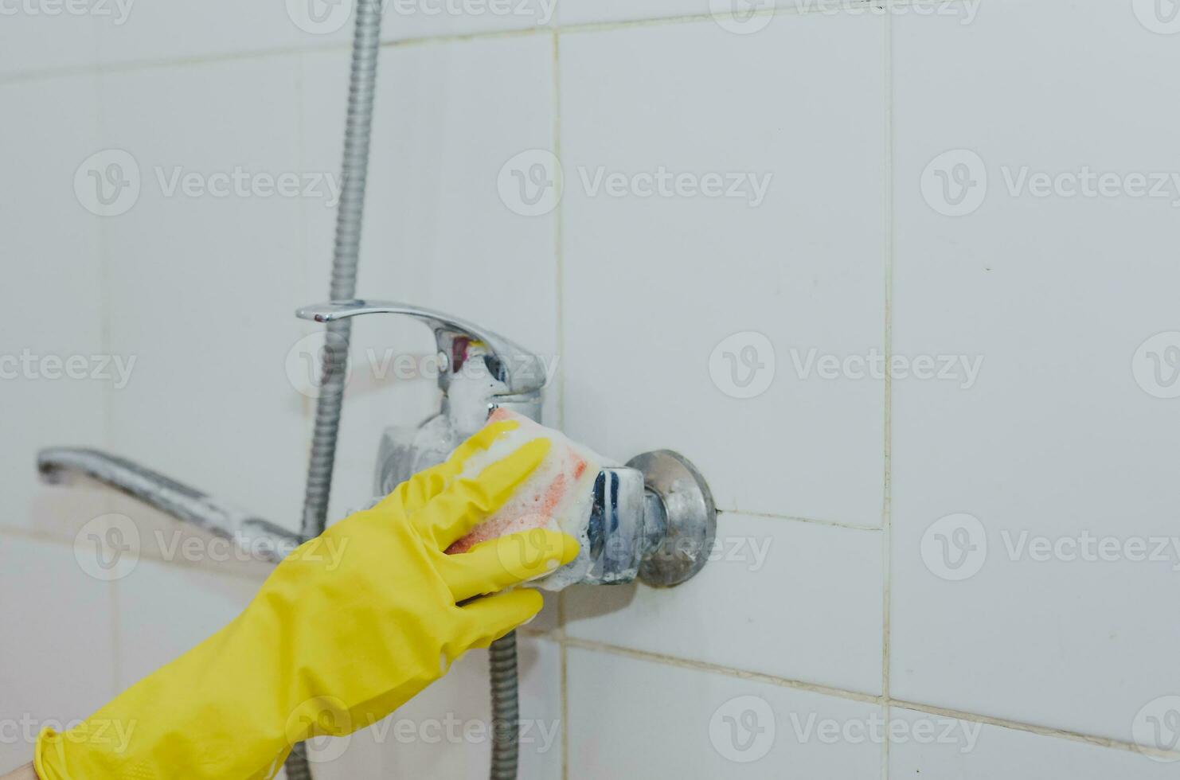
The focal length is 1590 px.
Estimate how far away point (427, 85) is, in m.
0.79
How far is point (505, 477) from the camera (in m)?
0.67
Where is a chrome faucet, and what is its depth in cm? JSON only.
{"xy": [513, 380], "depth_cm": 72.8}
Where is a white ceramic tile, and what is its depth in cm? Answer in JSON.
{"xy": [731, 256], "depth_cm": 71.8}
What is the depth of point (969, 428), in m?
0.68
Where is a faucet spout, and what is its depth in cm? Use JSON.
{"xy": [169, 499], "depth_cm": 78.6}
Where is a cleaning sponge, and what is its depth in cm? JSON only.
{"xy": [541, 493], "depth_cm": 68.3}
